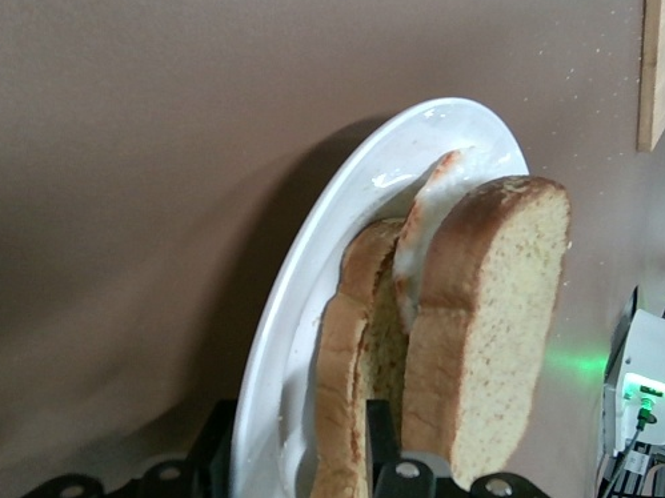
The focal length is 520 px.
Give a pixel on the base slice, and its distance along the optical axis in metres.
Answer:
(345, 388), 0.156 metres

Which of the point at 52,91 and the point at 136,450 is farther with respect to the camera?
the point at 136,450

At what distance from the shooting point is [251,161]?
159 mm

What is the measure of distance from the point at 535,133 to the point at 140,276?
29.7 centimetres

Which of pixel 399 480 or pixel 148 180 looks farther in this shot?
pixel 148 180

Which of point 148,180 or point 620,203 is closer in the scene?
point 148,180

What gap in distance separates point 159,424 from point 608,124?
1.678 ft

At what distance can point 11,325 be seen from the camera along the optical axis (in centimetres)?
11.4

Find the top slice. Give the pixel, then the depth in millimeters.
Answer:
(492, 308), 155 millimeters

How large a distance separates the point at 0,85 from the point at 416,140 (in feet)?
0.38

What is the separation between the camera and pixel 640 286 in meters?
0.79

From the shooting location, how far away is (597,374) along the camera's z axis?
2.077ft

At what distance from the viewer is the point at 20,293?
114 millimetres

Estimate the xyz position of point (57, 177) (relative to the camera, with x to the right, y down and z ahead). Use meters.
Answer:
(-0.062, -0.016, 0.117)

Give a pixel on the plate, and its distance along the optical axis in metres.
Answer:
(305,294), 0.138 metres

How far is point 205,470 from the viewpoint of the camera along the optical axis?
124 mm

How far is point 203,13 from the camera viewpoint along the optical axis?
139mm

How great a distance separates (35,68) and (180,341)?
0.258 ft

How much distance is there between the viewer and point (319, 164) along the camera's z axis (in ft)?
0.60

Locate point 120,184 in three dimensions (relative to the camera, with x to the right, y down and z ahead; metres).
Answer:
(-0.053, -0.016, 0.128)
